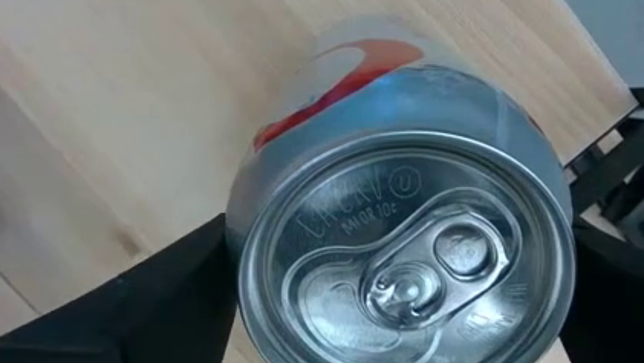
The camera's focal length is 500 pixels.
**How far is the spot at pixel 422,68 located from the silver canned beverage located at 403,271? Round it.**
4 cm.

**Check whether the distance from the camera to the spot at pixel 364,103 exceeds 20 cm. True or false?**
False.

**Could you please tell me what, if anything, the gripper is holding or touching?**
The gripper's black fingers are on either side of a silver drink can and appear to be holding it.

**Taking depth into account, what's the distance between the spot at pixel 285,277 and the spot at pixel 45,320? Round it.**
3 cm.

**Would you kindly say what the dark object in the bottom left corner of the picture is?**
It is one of the gripper's black fingers.

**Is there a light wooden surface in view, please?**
Yes, there is.

